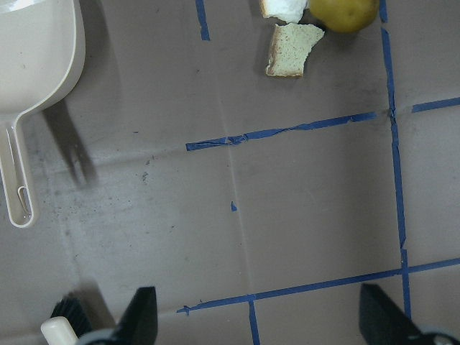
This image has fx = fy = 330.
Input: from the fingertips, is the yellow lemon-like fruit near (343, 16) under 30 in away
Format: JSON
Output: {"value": true}
